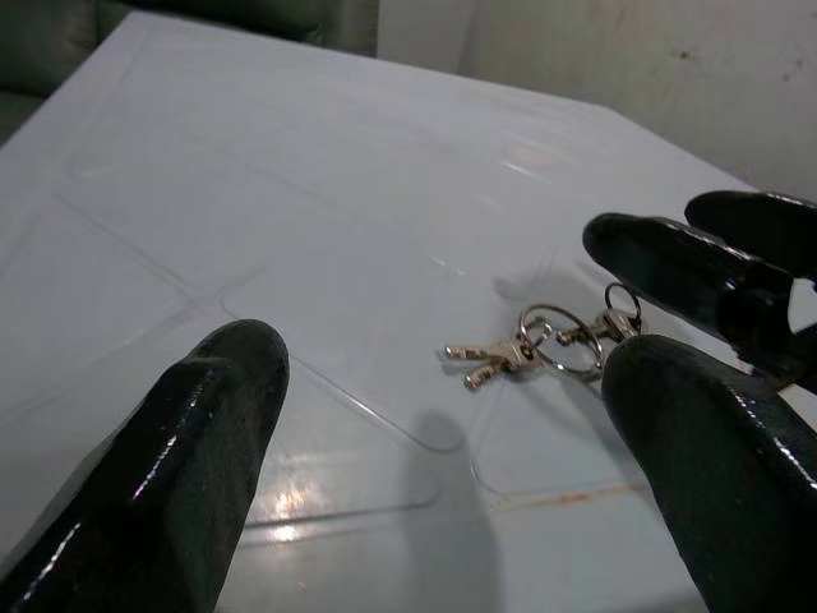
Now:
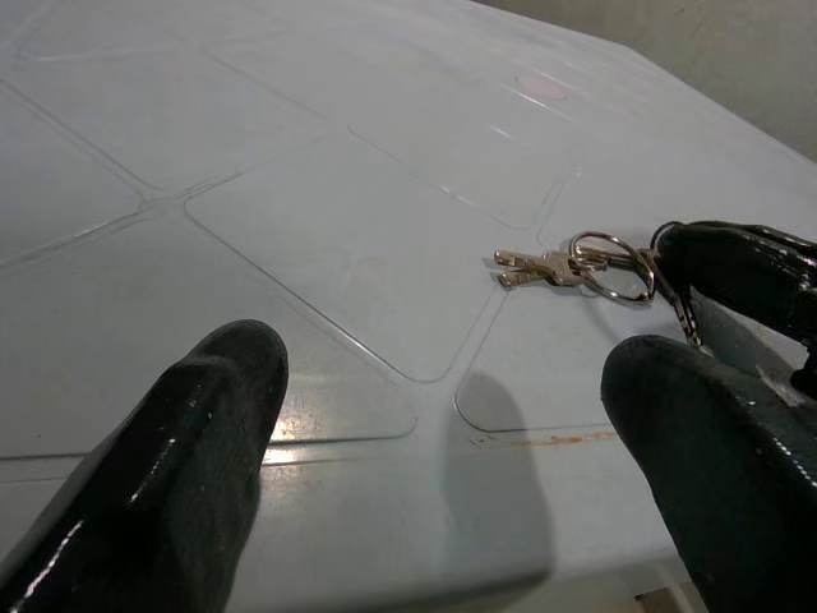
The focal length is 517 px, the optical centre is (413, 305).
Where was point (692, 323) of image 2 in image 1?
hidden
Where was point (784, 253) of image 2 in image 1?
moved
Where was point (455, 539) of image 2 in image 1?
[481, 594]
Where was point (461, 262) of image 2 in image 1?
[468, 335]
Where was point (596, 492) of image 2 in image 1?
[604, 544]
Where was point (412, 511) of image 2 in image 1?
[442, 571]
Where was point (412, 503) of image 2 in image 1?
[442, 564]
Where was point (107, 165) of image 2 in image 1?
[152, 268]
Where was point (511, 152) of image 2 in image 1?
[506, 224]
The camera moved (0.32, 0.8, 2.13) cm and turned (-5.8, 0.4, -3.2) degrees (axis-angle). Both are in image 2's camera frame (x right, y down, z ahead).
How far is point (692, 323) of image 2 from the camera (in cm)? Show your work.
Match in image 1: hidden, so can't triangulate
Depth by eye ≈ 20.7 cm
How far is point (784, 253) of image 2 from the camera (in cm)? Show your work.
Match in image 1: it moved, so can't triangulate
Depth by eye ≈ 18.9 cm
